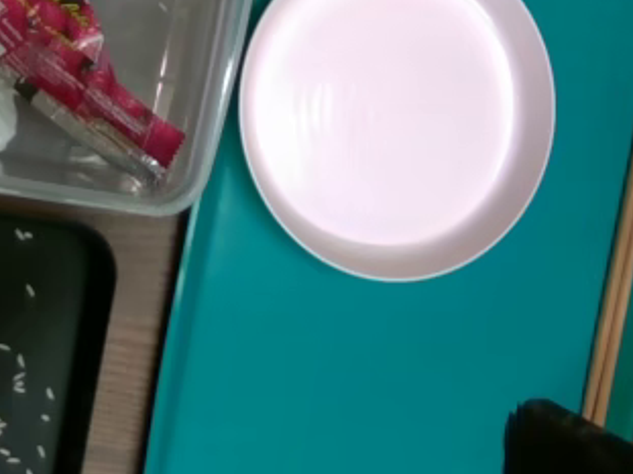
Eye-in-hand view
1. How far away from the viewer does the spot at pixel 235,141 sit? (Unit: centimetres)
It's roughly 35.3 centimetres from the lens.
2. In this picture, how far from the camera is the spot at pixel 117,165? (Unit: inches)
Estimated at 10.9 inches.
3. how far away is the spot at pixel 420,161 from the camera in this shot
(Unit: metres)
It's about 0.396 metres away.
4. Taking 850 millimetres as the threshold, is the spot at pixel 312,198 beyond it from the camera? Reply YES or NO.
NO
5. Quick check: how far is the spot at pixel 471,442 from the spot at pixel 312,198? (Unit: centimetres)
Looks like 18.6 centimetres.
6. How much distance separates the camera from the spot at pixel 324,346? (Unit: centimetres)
Close to 39.0 centimetres.
